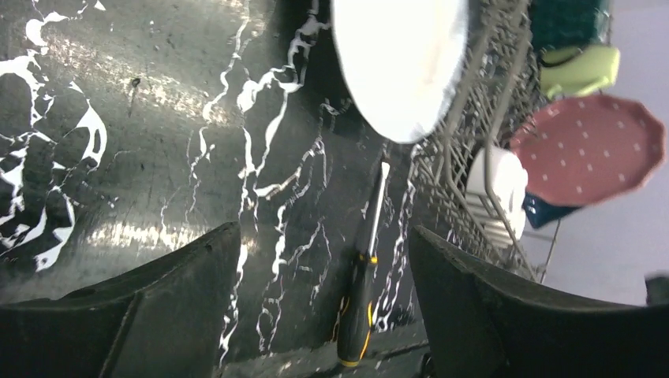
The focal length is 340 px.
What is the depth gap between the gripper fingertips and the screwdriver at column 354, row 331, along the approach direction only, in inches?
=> 0.7in
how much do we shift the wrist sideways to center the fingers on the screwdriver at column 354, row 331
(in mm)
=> right by 26mm
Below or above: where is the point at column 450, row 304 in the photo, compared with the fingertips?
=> below
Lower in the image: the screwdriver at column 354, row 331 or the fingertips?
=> the screwdriver at column 354, row 331
